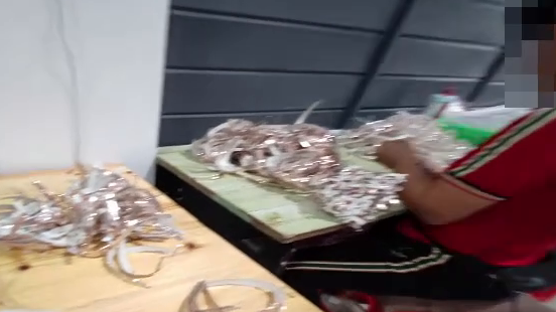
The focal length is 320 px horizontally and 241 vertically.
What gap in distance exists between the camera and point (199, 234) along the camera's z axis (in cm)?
55.9

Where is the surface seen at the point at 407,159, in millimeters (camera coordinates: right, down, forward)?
(303, 28, 993)

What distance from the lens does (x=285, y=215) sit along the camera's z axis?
0.698 metres

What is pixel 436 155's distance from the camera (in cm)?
131.5

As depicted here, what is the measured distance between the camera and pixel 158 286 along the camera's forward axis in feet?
1.236

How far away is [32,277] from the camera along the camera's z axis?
328mm

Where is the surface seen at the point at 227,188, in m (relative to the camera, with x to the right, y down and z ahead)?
(-0.113, 0.096, 0.785)

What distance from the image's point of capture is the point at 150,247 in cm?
47.4

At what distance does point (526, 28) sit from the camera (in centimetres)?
82.2

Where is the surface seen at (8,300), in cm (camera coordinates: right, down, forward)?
(-32.1, 22.4, 27.2)

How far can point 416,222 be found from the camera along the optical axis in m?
0.833

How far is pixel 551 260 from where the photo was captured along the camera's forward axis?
36.16 inches
